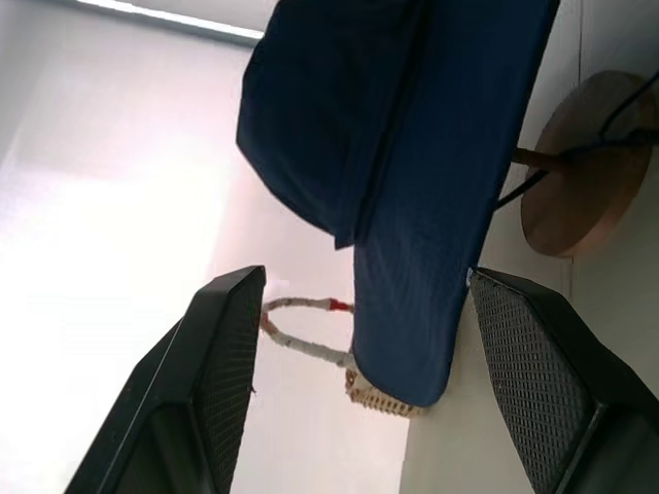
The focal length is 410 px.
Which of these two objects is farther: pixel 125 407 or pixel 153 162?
pixel 153 162

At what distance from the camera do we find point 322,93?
0.243 meters

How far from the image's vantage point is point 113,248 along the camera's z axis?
2.575 ft

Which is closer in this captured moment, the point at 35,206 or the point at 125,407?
the point at 125,407

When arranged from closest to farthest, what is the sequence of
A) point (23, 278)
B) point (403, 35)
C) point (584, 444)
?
point (584, 444)
point (403, 35)
point (23, 278)

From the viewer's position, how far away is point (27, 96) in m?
0.826

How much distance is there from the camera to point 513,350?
82 mm

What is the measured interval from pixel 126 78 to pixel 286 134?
2.494ft

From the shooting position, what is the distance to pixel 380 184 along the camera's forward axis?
240 millimetres

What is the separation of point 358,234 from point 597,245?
0.567 ft

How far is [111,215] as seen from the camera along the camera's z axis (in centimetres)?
79.5

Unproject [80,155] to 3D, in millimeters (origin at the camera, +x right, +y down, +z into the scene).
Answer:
(-503, -188, 811)

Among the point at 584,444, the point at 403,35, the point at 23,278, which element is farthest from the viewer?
the point at 23,278

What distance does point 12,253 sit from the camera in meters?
0.775

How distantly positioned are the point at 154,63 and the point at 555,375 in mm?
980

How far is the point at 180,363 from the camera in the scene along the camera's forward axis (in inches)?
2.51

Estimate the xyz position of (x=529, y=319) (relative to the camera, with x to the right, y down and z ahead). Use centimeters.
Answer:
(3.8, 1.3, 7.6)

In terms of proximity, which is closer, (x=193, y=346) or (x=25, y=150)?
(x=193, y=346)

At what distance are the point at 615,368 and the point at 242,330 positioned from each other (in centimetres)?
6.5

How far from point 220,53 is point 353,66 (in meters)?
0.751

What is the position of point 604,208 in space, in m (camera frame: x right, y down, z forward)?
(0.184, -0.027, 0.268)

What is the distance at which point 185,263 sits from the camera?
78.4 centimetres

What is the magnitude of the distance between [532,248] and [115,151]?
79.1 cm
